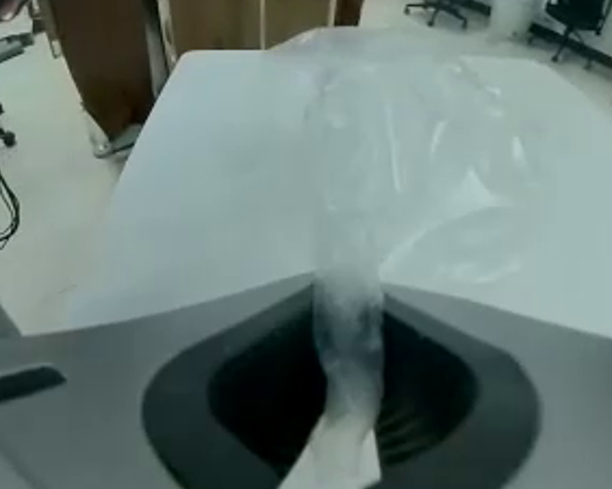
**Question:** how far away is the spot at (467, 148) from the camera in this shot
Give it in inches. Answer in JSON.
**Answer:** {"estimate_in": 11.0}

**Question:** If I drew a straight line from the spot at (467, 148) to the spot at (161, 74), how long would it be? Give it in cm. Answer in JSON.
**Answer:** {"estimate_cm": 110.2}

